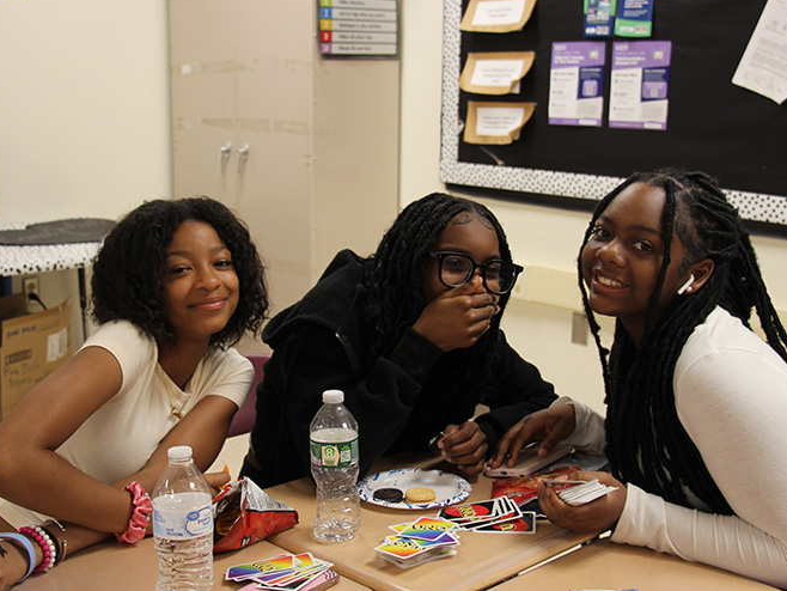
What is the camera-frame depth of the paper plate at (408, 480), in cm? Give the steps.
Edges: (358, 489), (472, 489)
True size across the view ≈ 21.6 cm
Size in pixels = 472 - 358 = 114 px
Focal length ≈ 850 px
Distance = focal length * true size / size in pixels = 850 * 21.6 / 114 = 161.1 cm
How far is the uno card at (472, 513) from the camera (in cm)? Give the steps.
Edges: (439, 517), (505, 506)
True size across the view ≈ 11.7 cm
Size in pixels = sqrt((505 - 439)^2 + (517 - 506)^2) = 67 px
Distance = focal length * true size / size in pixels = 850 * 11.7 / 67 = 148.4 cm
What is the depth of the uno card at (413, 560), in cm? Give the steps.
Edges: (380, 557), (456, 550)
True size across the view ≈ 11.9 cm
Size in pixels = sqrt((456 - 380)^2 + (557 - 550)^2) = 76 px
Distance = focal length * true size / size in pixels = 850 * 11.9 / 76 = 133.1 cm
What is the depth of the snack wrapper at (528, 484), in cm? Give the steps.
Edges: (492, 486), (581, 470)
True size across the view ≈ 17.1 cm
Size in pixels = sqrt((581 - 492)^2 + (486 - 470)^2) = 90 px
Distance = focal length * true size / size in pixels = 850 * 17.1 / 90 = 161.5 cm
